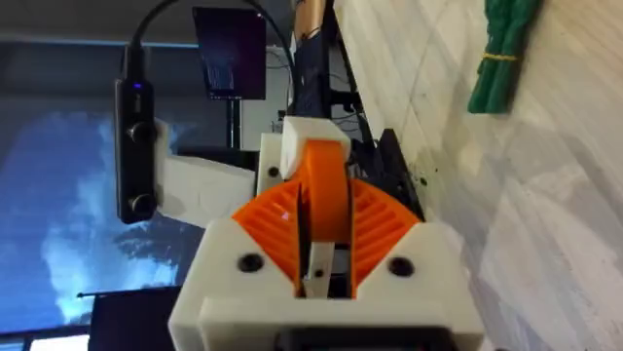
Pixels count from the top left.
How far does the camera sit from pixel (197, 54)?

About 299.9 centimetres.

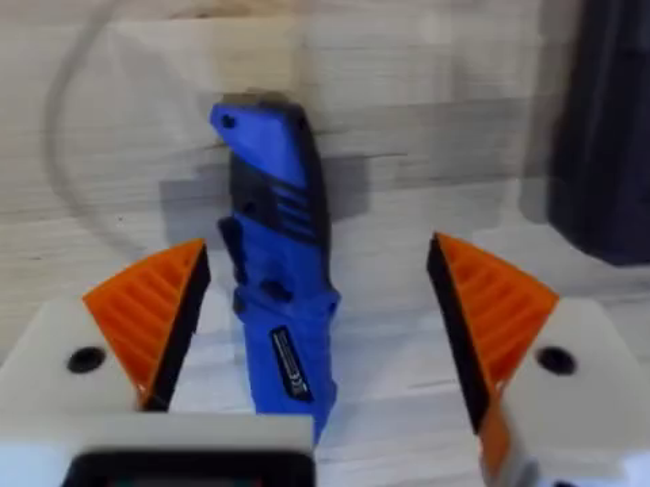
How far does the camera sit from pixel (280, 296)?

About 24.5 centimetres.

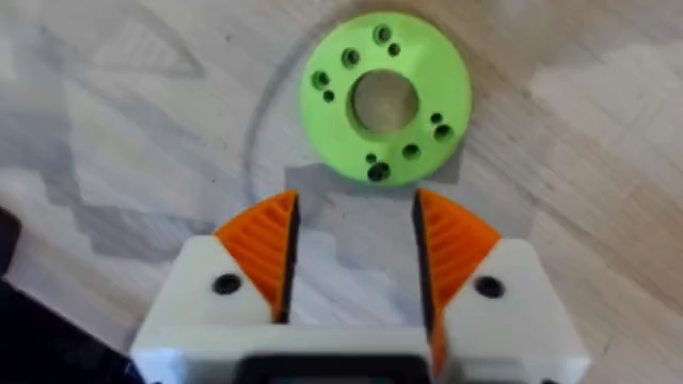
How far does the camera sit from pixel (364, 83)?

About 21.5 centimetres.

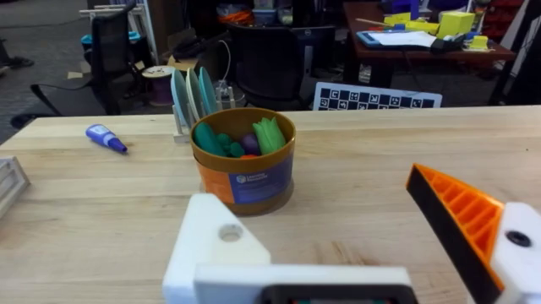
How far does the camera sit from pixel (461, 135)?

About 57.1 centimetres.

